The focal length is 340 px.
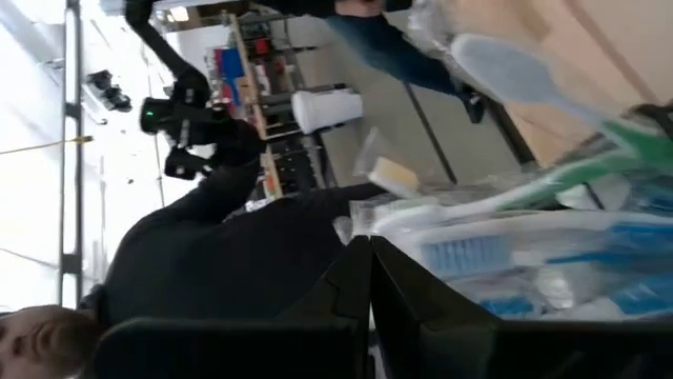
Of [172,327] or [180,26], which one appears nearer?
[172,327]

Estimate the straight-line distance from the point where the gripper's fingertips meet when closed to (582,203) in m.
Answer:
0.109

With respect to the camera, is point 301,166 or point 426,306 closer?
point 426,306

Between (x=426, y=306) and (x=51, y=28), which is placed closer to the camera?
(x=426, y=306)

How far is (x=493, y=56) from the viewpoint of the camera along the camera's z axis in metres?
0.102

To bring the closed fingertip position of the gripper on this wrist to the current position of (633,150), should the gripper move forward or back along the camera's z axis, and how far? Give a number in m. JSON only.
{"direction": "forward", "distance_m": 0.022}

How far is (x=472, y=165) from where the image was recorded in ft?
6.154

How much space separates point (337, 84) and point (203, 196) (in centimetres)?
323.1

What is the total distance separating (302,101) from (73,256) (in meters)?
2.102

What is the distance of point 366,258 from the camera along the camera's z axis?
8.6cm

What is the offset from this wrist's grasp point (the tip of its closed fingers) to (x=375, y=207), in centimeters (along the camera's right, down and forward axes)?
(0.9, -1.0, 5.9)

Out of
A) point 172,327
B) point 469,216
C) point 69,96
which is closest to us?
point 172,327

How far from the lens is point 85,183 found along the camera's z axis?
2402mm

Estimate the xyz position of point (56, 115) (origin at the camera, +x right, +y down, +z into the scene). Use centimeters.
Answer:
(-293.0, -79.3, 353.7)

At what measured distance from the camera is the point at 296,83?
4.033m

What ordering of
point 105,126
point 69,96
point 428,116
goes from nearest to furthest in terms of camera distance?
point 428,116 < point 69,96 < point 105,126

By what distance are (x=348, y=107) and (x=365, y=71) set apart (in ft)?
1.273

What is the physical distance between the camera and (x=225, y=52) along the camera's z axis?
140.26 inches

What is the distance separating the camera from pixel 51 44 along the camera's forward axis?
3629 mm

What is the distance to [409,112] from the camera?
2428 millimetres

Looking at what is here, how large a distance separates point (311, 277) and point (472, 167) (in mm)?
1465

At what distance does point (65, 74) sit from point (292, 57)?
2.342 metres

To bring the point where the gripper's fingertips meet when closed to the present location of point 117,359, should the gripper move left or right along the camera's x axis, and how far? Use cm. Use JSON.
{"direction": "left", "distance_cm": 3.3}

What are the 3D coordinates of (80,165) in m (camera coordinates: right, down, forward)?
(-1.810, -0.180, 2.392)

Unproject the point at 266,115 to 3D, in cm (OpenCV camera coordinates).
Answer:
(-73.5, -79.7, 358.7)

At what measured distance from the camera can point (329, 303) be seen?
2.50 inches

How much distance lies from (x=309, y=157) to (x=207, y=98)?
9.824 ft
